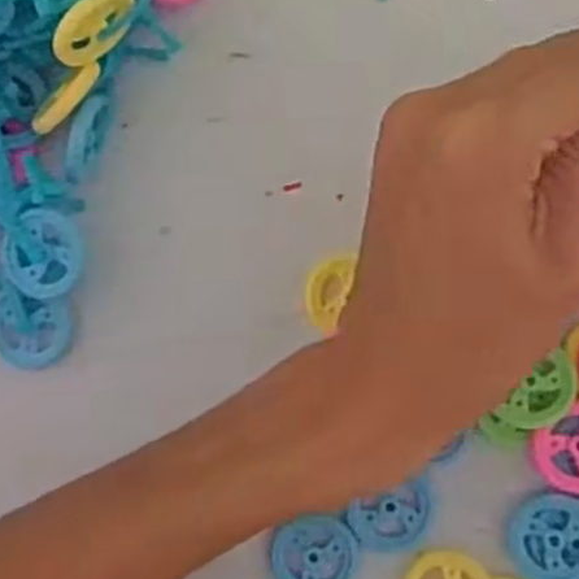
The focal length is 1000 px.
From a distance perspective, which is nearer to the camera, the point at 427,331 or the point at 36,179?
the point at 427,331

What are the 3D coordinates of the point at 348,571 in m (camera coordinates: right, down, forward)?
(0.020, 0.095, 0.338)

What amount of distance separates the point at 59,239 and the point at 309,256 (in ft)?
0.28

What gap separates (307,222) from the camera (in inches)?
13.60

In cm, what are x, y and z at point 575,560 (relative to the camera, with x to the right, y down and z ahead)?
(9.3, 8.8, 32.7)

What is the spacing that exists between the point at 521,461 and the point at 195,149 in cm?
15.3

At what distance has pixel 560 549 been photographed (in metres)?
0.33

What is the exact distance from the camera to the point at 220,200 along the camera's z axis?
1.137 feet

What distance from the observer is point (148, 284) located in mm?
363

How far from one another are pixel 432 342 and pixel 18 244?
0.15 m

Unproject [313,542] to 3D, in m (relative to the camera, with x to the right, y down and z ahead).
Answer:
(0.008, 0.085, 0.338)

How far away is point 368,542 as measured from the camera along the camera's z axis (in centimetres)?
33.7

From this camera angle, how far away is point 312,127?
34.5cm

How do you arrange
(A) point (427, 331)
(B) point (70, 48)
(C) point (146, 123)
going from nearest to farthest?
(A) point (427, 331)
(B) point (70, 48)
(C) point (146, 123)

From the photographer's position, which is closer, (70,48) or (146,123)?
(70,48)

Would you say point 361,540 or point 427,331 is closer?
point 427,331

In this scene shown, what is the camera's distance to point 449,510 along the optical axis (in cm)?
33.5

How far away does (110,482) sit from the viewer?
0.31 m

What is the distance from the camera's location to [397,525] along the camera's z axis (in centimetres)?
33.7

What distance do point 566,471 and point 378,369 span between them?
0.10 meters

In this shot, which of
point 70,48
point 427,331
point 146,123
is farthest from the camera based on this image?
point 146,123

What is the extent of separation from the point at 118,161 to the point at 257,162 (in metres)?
0.05

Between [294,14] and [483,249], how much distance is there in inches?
5.53
